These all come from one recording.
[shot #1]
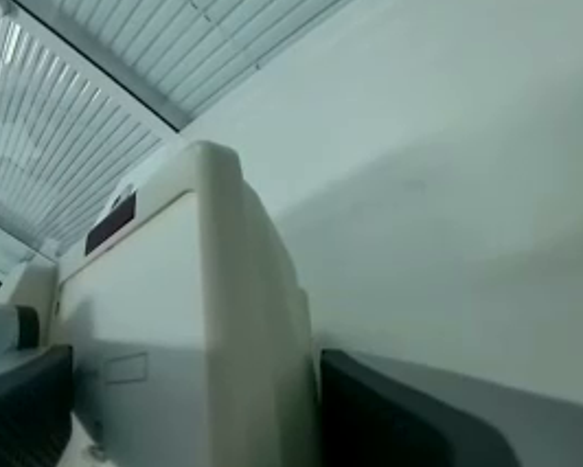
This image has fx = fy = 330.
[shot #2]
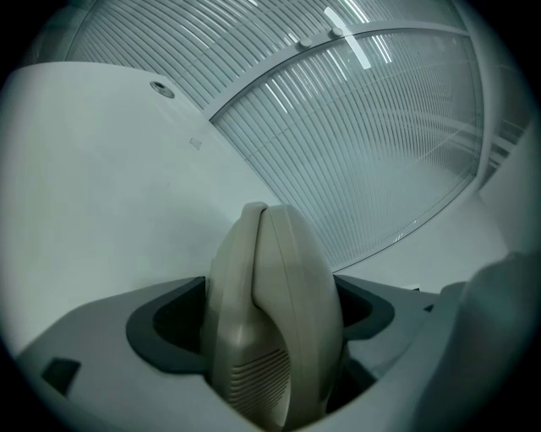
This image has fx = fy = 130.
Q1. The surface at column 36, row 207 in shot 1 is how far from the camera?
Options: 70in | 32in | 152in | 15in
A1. 32in

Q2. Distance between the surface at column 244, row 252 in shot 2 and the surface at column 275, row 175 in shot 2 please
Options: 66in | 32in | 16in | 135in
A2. 16in

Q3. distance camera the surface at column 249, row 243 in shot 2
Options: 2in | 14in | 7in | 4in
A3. 4in

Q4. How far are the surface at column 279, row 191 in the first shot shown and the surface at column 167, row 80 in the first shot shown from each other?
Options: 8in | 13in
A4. 13in

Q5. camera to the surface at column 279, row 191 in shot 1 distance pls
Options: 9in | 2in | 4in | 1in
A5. 9in

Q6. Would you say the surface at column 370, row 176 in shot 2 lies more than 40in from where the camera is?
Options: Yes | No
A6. No

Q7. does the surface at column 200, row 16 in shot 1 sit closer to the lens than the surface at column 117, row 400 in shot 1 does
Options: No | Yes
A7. No

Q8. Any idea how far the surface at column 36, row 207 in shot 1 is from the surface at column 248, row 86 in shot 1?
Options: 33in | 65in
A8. 33in

